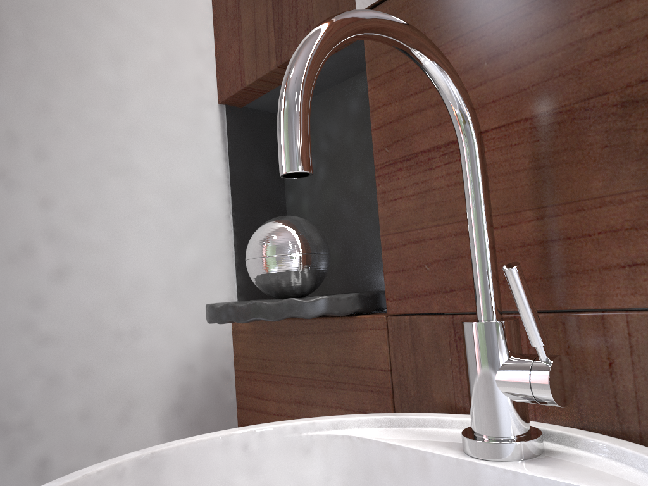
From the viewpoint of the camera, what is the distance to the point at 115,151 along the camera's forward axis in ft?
2.40

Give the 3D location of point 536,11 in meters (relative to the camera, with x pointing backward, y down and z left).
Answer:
(-0.44, -0.18, -0.17)

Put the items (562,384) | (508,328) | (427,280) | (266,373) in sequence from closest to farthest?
(562,384) → (508,328) → (427,280) → (266,373)

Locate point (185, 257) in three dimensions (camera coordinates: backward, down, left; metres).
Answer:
(-0.78, 0.02, 0.19)

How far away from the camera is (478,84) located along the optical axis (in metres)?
0.48

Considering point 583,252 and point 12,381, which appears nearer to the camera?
point 583,252

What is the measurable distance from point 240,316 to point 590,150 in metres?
0.37

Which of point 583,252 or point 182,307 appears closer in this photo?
point 583,252

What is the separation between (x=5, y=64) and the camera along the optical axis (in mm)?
661

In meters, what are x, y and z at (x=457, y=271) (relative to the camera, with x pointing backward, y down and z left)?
(-0.50, 0.03, -0.12)

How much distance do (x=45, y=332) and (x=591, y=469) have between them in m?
0.58

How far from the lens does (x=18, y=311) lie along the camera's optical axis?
640 millimetres

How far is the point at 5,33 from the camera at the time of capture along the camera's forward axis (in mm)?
665

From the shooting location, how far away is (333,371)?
63 centimetres

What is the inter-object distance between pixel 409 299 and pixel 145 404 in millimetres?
388

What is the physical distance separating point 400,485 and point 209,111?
591 mm

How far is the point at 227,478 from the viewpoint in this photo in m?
0.48

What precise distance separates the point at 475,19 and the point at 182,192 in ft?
1.51

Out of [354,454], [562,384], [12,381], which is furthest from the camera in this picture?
[12,381]

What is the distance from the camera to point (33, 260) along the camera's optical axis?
2.15 feet

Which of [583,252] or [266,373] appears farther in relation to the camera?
[266,373]

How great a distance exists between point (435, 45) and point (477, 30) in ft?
0.35

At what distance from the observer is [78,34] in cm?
72
